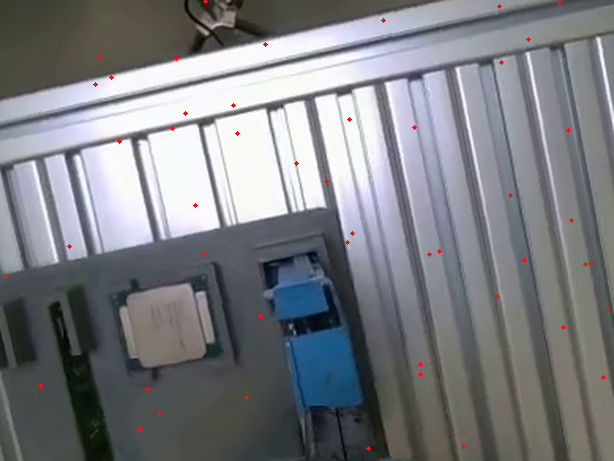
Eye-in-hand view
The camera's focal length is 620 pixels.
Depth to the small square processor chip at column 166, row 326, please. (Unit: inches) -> approximately 13.2 inches
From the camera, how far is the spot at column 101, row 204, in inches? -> approximately 13.8 inches
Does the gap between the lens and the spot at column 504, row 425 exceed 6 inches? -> yes
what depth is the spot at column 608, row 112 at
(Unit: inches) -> approximately 13.9 inches
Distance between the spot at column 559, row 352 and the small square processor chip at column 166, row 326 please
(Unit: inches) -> approximately 8.7 inches
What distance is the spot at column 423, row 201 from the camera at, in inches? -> approximately 13.8 inches
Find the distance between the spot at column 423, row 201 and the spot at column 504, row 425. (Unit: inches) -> approximately 5.4 inches
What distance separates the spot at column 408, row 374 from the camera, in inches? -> approximately 14.1 inches
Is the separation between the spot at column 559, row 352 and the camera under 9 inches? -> no
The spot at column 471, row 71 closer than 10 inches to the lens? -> no
